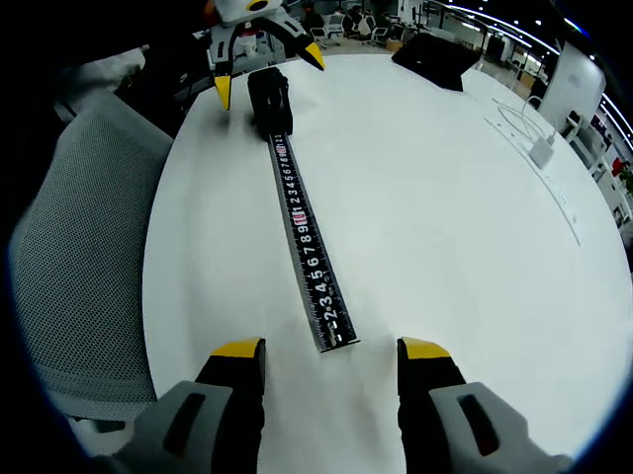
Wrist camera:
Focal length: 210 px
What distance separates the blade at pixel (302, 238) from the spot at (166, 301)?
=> 5.7 inches
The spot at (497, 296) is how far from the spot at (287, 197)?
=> 8.3 inches
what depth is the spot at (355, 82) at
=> 12.6 inches
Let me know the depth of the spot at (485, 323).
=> 5.0 inches
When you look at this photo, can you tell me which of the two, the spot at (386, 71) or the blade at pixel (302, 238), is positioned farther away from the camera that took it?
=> the spot at (386, 71)
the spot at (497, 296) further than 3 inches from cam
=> yes
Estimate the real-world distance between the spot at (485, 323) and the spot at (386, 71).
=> 20.9 inches
